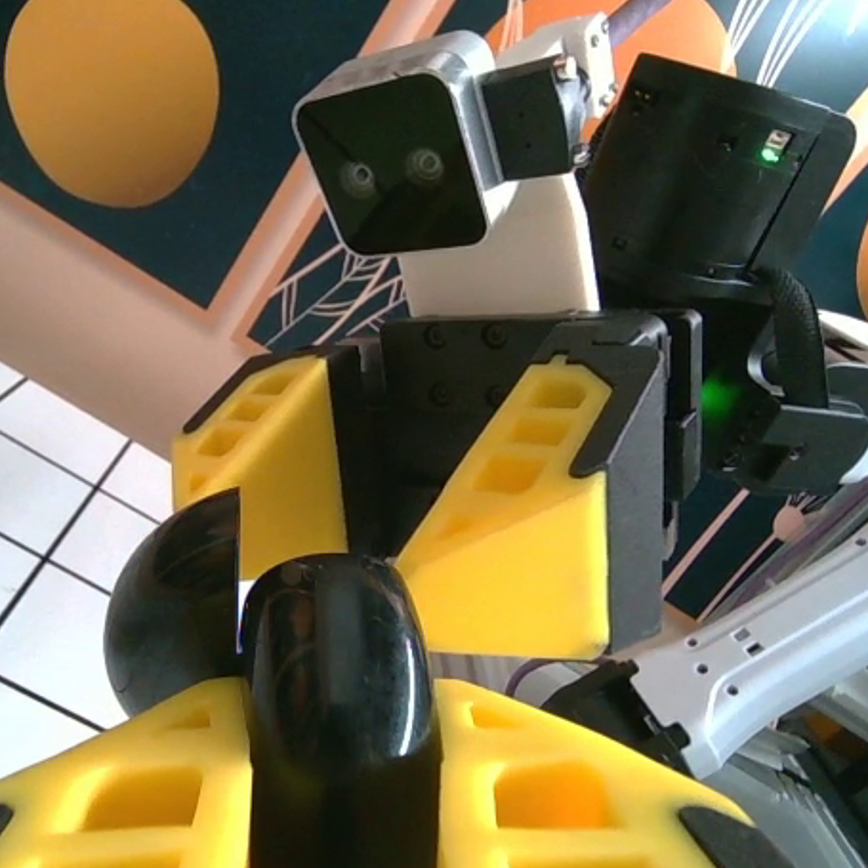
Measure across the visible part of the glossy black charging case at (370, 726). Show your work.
Real size ~ 1.8 cm
Edge pixels: (248, 732), (437, 724)
Apparent size = sqrt((437 - 248)**2 + (732 - 724)**2) = 189 px
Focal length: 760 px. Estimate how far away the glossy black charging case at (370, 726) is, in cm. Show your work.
Distance from the camera = focal length * real size / apparent size = 760 * 1.8 / 189 = 7.2 cm
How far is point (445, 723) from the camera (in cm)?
7.9
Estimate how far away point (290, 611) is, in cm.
7.9
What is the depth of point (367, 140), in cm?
16.7
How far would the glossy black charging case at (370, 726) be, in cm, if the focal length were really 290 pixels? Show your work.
Distance from the camera = focal length * real size / apparent size = 290 * 1.8 / 189 = 2.8 cm
